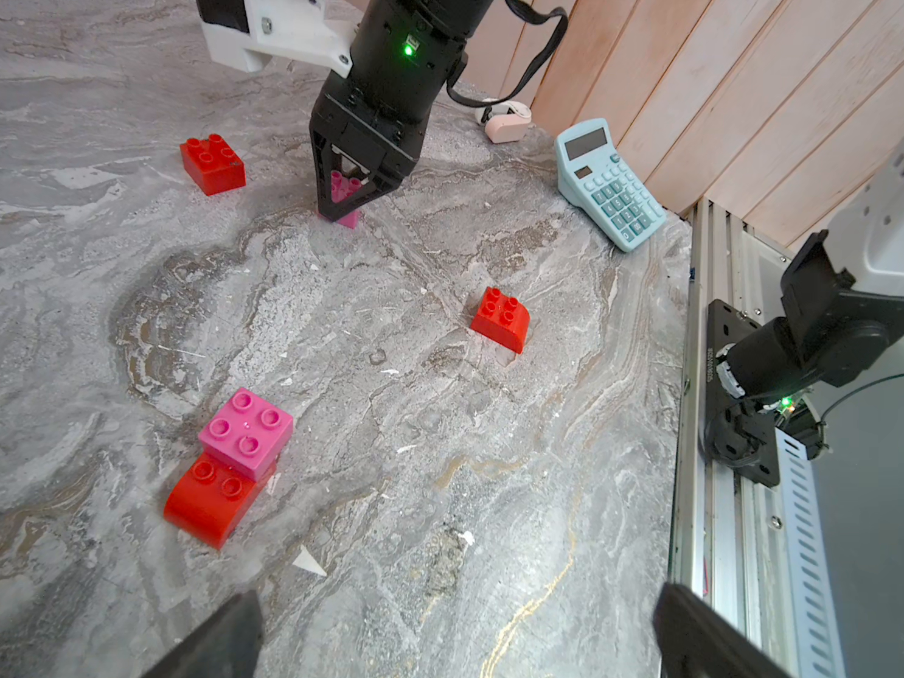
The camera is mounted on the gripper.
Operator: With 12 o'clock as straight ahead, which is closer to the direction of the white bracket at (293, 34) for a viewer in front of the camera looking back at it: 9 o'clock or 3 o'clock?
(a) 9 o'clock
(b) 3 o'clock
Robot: (b) 3 o'clock
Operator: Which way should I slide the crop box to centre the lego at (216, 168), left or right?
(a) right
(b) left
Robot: (b) left
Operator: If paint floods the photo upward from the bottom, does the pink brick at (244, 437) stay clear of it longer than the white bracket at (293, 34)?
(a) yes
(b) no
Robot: (b) no
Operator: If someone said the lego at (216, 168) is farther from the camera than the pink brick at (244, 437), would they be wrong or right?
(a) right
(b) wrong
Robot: (a) right
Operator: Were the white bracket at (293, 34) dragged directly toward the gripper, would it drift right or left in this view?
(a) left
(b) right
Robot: (b) right
